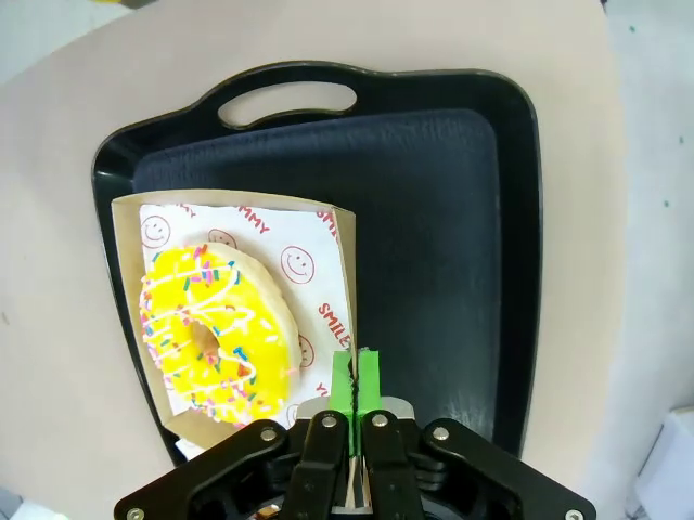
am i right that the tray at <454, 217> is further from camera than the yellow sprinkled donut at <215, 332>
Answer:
yes
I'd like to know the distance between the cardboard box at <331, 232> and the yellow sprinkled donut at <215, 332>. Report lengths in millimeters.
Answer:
63 millimeters
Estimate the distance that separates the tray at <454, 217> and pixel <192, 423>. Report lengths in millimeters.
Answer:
195 millimeters
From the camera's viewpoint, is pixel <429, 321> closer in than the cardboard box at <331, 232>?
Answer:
no
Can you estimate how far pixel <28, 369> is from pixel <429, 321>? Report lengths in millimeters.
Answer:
432 millimeters
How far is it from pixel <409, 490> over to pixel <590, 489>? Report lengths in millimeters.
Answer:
1929 millimeters
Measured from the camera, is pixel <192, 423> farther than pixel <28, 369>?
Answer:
no
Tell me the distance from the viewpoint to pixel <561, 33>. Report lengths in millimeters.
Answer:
198 millimeters
